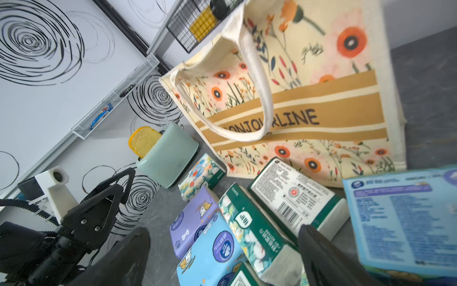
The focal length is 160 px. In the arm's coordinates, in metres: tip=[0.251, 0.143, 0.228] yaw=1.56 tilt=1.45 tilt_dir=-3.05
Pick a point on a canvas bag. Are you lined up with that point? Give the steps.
Canvas bag: pixel (309, 99)
Where the gripper would land, going straight down: below the image
Offset right in the image ≈ 0.099 m
Offset up in the image ≈ 0.163 m
Image right, in the arm's axes = (cos(yaw), sin(yaw)) = (cos(1.56), sin(1.56)) = (0.011, 1.000)
Image up, in the arm's axes = (-sin(yaw), cos(yaw)) = (-1.000, 0.011)
Move = offset right × image right + offset up × image up = 0.099 × (0.011, 1.000) + 0.163 × (-1.000, 0.011) = (-0.162, 0.101) m
Goal = tip + move = (0.251, 0.143) + (-0.162, 0.101) = (0.089, 0.244) m
Distance to move = √((-0.162)² + 0.101²) = 0.191 m
Lined up (within 0.02 m)? 0.191 ≥ 0.02, so no
